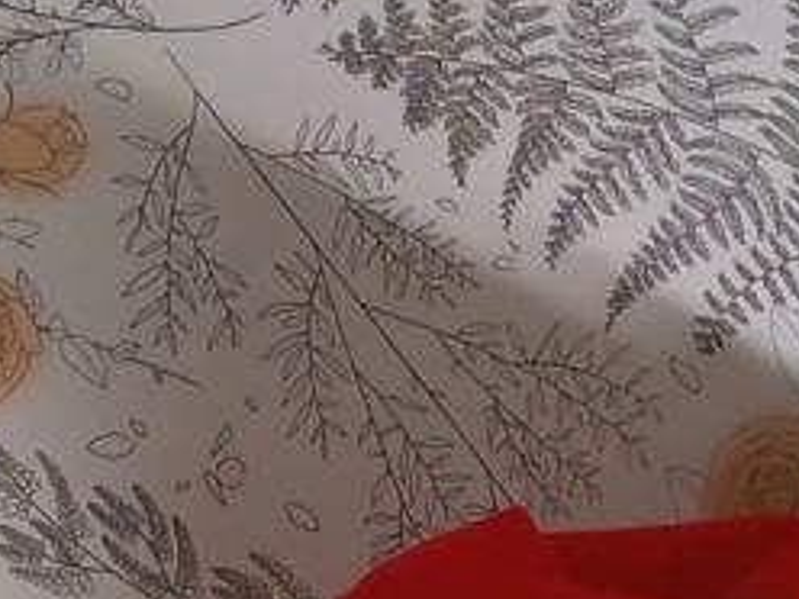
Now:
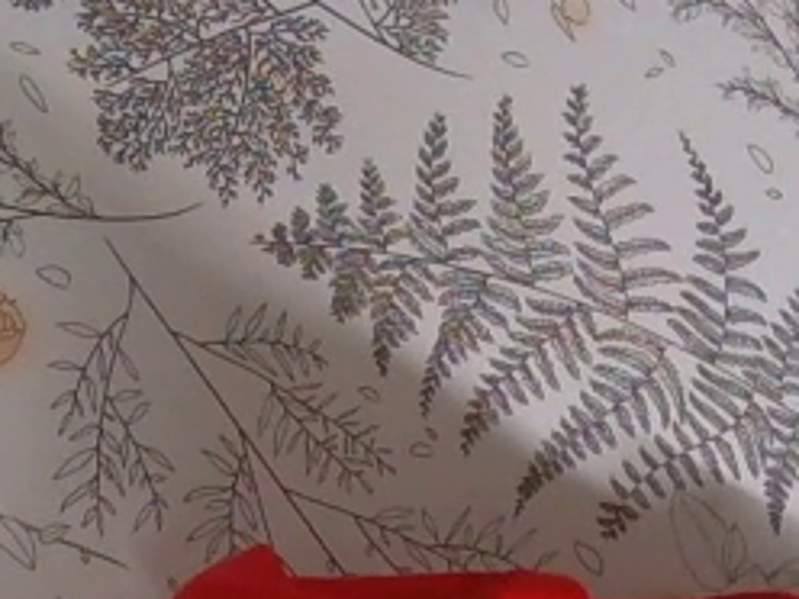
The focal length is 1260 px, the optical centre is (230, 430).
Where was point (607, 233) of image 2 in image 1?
[690, 38]
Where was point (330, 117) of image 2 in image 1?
out of view
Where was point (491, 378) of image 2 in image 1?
[574, 189]
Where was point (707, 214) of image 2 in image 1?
[796, 16]
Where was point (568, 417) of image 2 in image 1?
[658, 228]
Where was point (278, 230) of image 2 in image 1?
[345, 38]
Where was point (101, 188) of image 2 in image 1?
out of view
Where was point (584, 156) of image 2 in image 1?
out of view
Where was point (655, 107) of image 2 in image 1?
out of view
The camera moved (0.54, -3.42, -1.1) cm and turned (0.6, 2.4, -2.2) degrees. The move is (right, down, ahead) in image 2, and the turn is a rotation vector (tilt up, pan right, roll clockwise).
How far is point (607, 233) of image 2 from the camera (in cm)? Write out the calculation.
Same point in image 1: (690, 38)
Lens distortion: small
Without the rotation = (690, 38) rotated by (-0.6, -2.4, 2.2) degrees = (644, 75)
Disparity in y = 75 - 233 = -158 px
Pixels from centre = 75 - 430 = -355 px
Depth = (focal length * move down - pixels from centre * move ahead) / disparity = (1260 * (-3.42) - (-355) * (-1.1)) / (-158) = (-4309.2 - 390.5) / (-158) = -4699.7 / (-158) = 29.7 cm
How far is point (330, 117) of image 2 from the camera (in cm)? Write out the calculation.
Same point in image 1: out of view, so can't triangulate
Estimated depth ~ 27.8 cm
